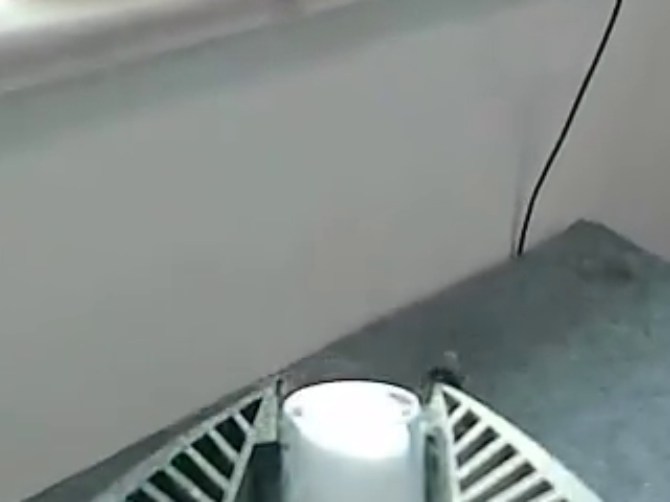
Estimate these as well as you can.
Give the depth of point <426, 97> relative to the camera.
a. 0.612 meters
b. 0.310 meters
a. 0.612 meters

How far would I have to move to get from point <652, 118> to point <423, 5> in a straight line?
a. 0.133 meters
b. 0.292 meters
b. 0.292 meters

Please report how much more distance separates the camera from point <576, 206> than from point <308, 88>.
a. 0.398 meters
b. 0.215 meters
b. 0.215 meters

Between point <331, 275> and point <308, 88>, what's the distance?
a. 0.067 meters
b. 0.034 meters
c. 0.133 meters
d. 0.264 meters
c. 0.133 meters

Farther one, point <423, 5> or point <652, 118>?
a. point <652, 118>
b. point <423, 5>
a. point <652, 118>

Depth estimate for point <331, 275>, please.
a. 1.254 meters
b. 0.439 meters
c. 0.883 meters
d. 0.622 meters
d. 0.622 meters

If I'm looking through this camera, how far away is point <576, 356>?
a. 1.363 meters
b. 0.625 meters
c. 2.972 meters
b. 0.625 meters

